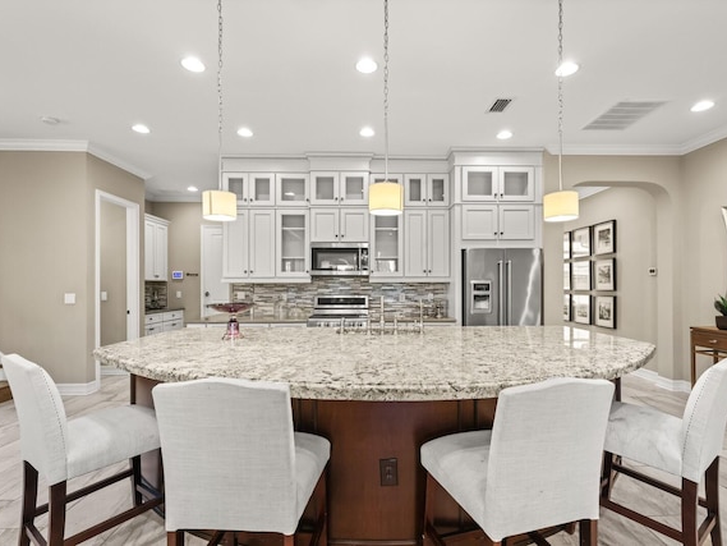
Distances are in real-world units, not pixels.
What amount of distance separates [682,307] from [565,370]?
13.5 feet

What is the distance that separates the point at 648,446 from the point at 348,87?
2901mm

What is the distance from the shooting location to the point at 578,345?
2.02m

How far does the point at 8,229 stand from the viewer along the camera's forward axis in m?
4.44

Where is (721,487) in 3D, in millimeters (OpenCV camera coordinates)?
(2153, 1292, 2392)

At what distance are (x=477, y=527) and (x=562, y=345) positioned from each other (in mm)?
945

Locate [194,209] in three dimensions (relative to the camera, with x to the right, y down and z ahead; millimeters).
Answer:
(-2916, -1105, 7083)

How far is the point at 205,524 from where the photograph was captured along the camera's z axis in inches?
48.4

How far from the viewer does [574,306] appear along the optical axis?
6557 millimetres

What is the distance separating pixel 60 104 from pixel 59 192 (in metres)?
1.36

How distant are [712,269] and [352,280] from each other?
3.91 m

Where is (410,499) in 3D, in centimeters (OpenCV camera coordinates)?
(19, 91, 163)

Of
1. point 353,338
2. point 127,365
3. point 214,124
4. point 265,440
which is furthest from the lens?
point 214,124

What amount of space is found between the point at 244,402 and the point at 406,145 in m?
3.83

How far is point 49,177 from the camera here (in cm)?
446

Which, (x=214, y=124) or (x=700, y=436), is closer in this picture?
(x=700, y=436)

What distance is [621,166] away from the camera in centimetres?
455

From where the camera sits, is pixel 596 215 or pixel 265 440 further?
pixel 596 215

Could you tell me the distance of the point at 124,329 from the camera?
217 inches

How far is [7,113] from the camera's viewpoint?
12.0ft

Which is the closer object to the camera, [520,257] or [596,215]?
[520,257]

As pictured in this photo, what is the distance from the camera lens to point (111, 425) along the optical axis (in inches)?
66.0

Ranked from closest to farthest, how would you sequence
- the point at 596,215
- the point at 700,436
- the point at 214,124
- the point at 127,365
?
the point at 700,436 → the point at 127,365 → the point at 214,124 → the point at 596,215
